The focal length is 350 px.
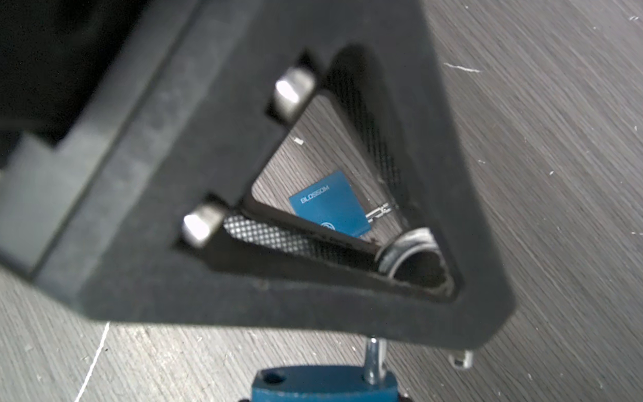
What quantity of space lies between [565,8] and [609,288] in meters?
0.18

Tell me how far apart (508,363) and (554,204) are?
93mm

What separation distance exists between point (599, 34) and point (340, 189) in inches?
8.13

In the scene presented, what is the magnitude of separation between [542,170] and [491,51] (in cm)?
8.2

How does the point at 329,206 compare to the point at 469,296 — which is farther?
the point at 329,206

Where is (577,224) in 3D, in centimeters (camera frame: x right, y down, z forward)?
(15.3, 1.4, 20.6)

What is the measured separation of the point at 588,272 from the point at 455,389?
10.1 centimetres

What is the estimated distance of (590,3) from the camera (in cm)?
24.4

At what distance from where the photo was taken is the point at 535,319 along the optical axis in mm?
192

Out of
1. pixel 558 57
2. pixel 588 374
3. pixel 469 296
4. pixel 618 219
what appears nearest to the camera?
pixel 469 296

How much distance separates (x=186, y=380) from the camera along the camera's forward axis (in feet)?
0.62

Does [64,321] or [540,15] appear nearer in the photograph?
[64,321]

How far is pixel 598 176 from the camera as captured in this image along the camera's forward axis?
21.3cm

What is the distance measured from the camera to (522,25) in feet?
0.79

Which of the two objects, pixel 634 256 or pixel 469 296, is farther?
pixel 634 256

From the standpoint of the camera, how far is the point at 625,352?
0.19m

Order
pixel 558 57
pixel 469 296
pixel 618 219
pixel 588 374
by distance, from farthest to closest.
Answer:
pixel 558 57, pixel 618 219, pixel 588 374, pixel 469 296

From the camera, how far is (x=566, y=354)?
0.19 m

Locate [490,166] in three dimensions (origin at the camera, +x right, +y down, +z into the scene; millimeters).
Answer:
(104, -19, 216)

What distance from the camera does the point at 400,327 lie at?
0.227ft

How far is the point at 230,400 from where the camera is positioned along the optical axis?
0.18 meters

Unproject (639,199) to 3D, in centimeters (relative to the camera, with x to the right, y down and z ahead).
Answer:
(19.3, 0.0, 20.9)

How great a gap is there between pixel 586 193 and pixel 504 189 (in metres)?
0.05
